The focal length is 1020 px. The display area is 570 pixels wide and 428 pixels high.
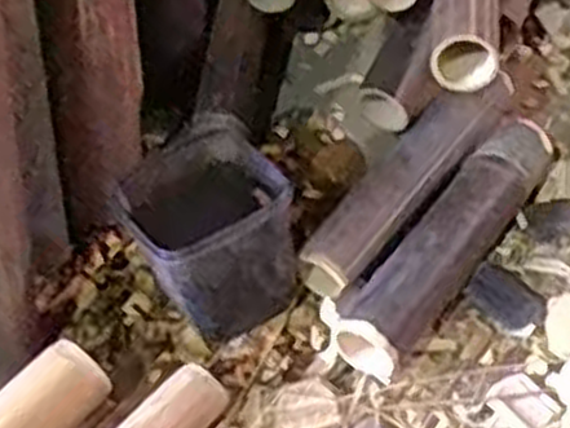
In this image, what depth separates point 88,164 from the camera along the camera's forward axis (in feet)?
2.875

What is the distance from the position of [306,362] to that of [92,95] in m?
0.278

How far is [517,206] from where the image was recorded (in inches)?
32.98

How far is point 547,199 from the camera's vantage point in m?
0.857

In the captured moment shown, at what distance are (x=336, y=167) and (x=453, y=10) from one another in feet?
0.744

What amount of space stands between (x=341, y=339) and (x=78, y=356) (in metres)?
0.191

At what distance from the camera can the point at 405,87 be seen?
85.2 centimetres

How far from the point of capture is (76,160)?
34.04 inches

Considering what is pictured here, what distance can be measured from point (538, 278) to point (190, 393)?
291 mm

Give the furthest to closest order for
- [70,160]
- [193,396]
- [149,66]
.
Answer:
1. [149,66]
2. [70,160]
3. [193,396]

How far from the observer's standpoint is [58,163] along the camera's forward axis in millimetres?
852

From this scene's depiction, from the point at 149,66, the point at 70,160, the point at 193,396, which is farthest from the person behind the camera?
the point at 149,66

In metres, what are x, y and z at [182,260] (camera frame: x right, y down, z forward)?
(-0.072, 0.033, 0.733)

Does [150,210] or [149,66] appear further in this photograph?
[149,66]

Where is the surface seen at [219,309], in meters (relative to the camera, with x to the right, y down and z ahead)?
(-0.050, 0.073, 0.779)

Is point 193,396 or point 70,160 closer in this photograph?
point 193,396

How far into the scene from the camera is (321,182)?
928mm

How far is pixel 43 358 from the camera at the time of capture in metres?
0.744

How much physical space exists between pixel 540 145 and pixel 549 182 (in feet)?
0.120

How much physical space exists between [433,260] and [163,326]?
0.229m

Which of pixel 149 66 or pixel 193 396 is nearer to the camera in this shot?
pixel 193 396

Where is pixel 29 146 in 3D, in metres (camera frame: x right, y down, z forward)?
(-0.197, -0.052, 0.804)

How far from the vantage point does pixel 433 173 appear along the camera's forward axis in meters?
0.859
